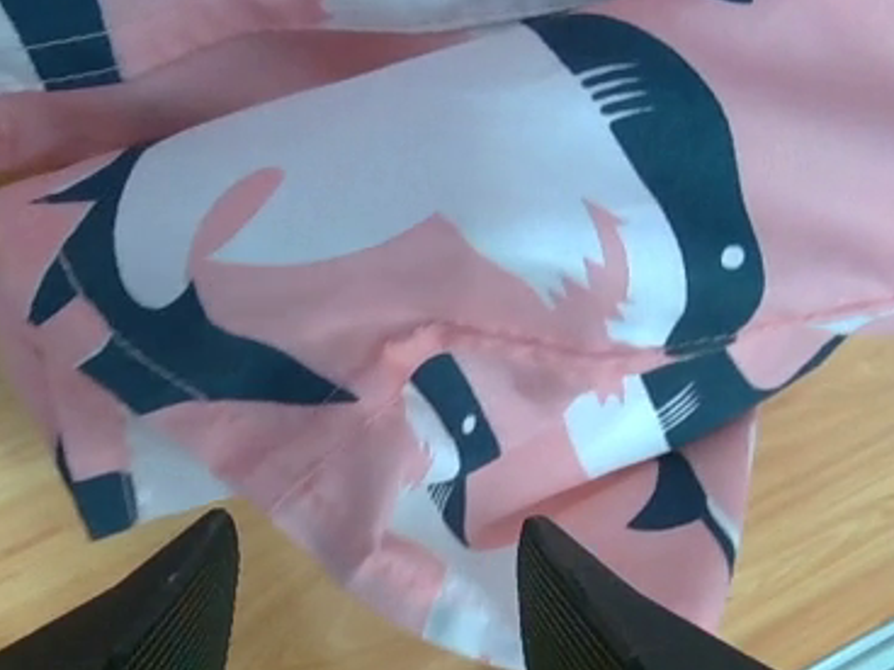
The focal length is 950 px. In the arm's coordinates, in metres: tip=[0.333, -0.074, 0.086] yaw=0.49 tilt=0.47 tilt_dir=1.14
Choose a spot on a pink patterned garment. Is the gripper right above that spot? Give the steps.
Pink patterned garment: at (491, 146)
Spot straight below the gripper: (317, 444)
Gap right in the picture ≈ 0.024 m
Gap up in the picture ≈ 0.055 m
Picture right, in the arm's axes = (cos(yaw), sin(yaw)) = (cos(0.49), sin(0.49)) = (0.882, 0.471)
Picture up, in the arm's axes = (-sin(yaw), cos(yaw)) = (-0.471, 0.882)
Move = gap right × picture right + gap up × picture up = 0.024 × (0.882, 0.471) + 0.055 × (-0.471, 0.882) = (-0.005, 0.060) m
Target = tip + move = (0.333, -0.074) + (-0.005, 0.060) = (0.328, -0.014) m
Distance to move = √((-0.005)² + 0.060²) = 0.060 m
Lined up (within 0.02 m)? 0.060 ≥ 0.02, so no
